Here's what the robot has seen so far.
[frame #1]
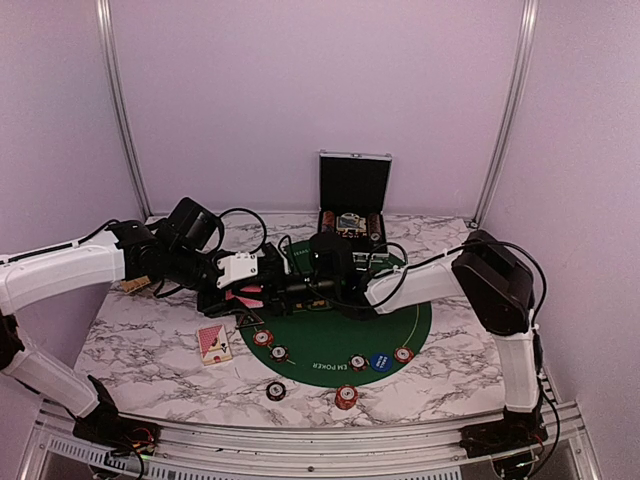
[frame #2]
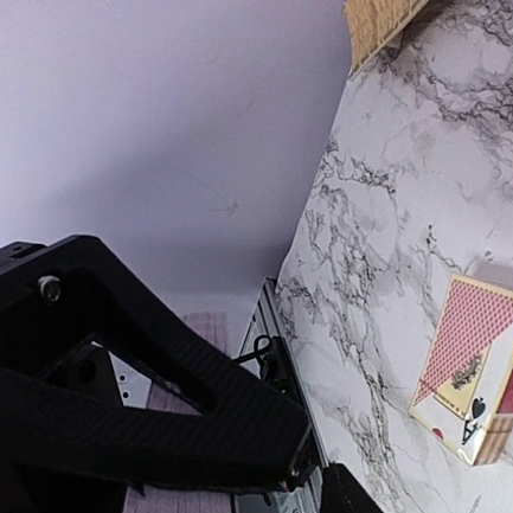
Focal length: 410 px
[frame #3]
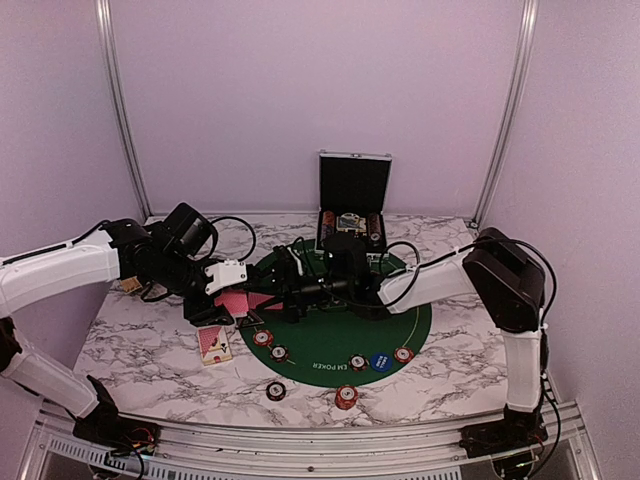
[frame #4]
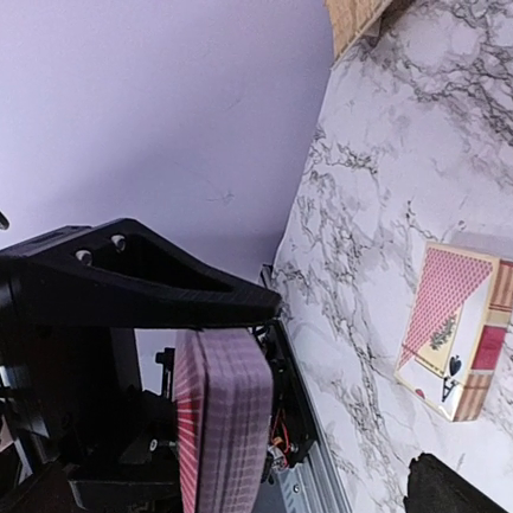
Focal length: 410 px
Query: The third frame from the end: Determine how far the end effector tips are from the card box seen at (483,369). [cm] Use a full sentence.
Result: From the fingertips, the distance to the card box seen at (483,369) comes to 15.0cm.
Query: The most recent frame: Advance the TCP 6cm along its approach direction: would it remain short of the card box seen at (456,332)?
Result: yes
